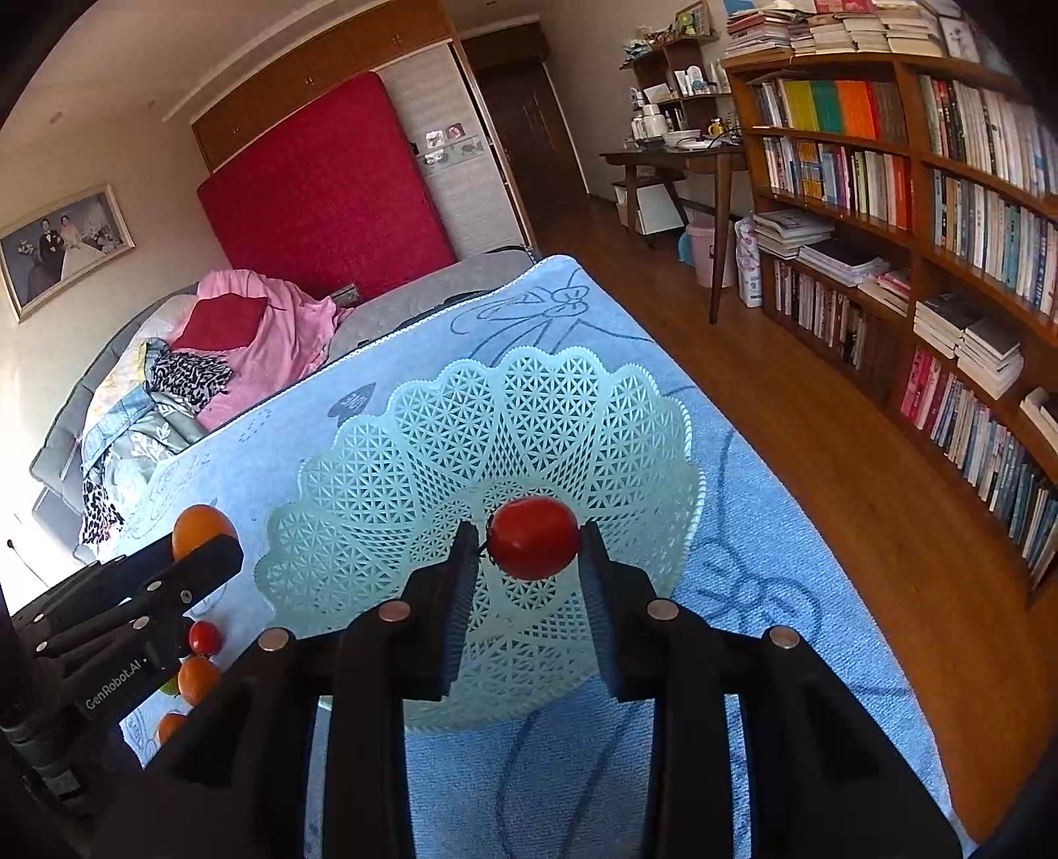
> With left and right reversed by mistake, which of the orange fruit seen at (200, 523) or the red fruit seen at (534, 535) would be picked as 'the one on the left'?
The red fruit
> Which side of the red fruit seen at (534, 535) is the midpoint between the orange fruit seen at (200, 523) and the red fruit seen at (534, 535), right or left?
Left
